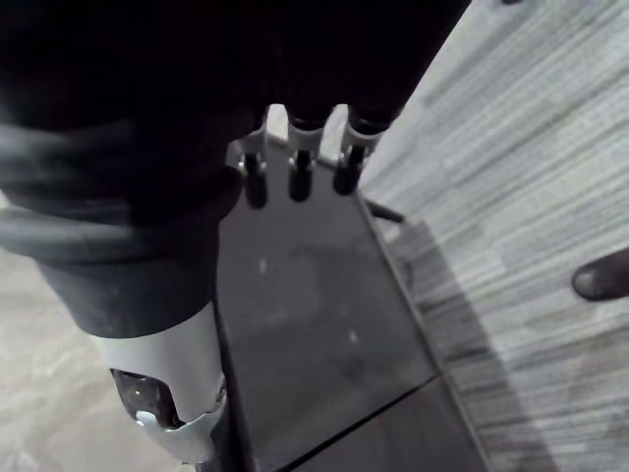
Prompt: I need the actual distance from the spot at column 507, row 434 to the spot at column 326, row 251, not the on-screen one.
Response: 52.1 centimeters

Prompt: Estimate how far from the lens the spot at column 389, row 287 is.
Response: 47.9 centimeters

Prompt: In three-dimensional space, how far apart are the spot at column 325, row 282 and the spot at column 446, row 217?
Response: 40.8 centimeters

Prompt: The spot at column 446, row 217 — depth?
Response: 65.5 centimeters

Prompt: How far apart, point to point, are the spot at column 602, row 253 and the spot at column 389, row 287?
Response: 35.6 centimeters

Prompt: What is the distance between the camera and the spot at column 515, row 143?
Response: 56.2 centimeters

